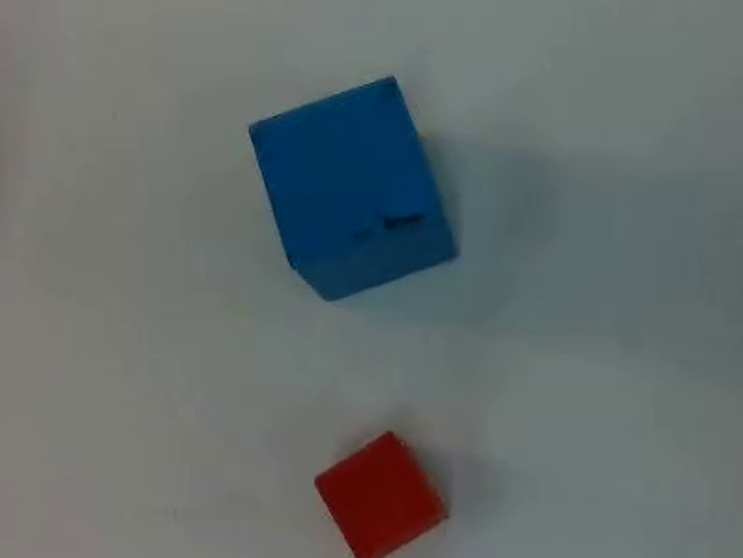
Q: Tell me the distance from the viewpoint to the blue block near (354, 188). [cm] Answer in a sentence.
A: The blue block near (354, 188) lies at roughly 35.3 cm from the camera.
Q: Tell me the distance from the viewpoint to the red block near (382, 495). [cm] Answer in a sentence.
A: The red block near (382, 495) lies at roughly 35.3 cm from the camera.
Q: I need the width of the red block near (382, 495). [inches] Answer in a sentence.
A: To grasp the red block near (382, 495), the gripper must open about 1.2 in.
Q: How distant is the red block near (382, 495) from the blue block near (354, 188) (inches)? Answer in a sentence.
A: In the real scene, the blue block near (354, 188) and the red block near (382, 495) are separated by 3.8 in, point to point.
